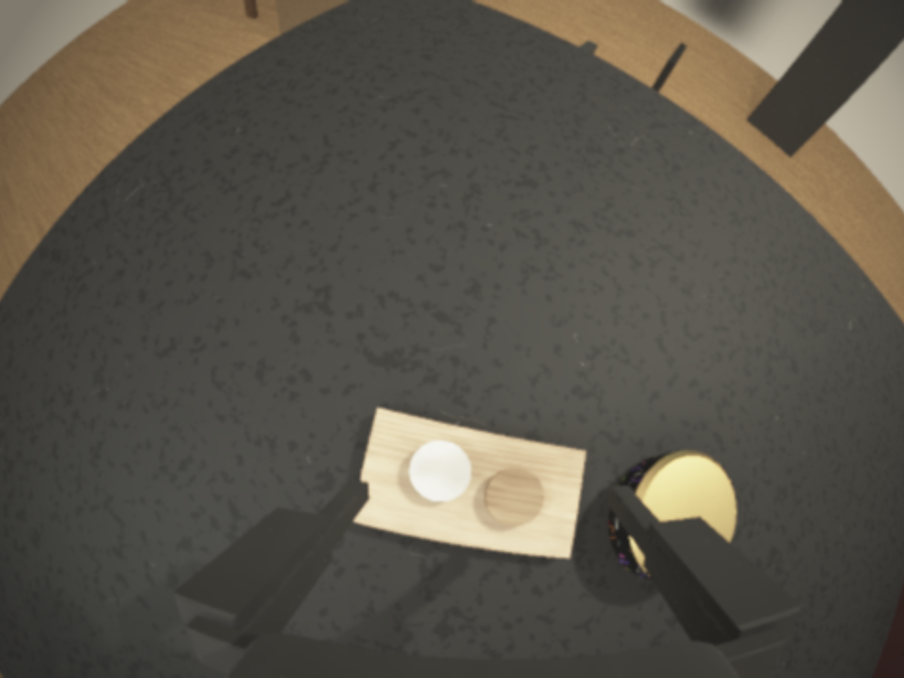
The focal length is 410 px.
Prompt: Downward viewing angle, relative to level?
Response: 69 deg

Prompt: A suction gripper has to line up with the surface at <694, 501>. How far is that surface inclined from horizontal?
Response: 0 deg

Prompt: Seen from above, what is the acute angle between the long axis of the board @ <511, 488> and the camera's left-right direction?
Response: 12 deg

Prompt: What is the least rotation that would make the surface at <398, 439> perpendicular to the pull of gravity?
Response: 0 deg

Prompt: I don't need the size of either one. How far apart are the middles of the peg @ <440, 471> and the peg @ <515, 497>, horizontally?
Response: 4.3 centimetres

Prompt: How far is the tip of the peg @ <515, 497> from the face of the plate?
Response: 0.8 centimetres

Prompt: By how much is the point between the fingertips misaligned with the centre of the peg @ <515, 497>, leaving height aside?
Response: 2.3 centimetres

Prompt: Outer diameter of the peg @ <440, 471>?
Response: 3.2 centimetres

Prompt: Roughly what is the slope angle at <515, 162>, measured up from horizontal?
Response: 0 deg

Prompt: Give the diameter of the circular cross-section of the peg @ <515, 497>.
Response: 3.2 centimetres

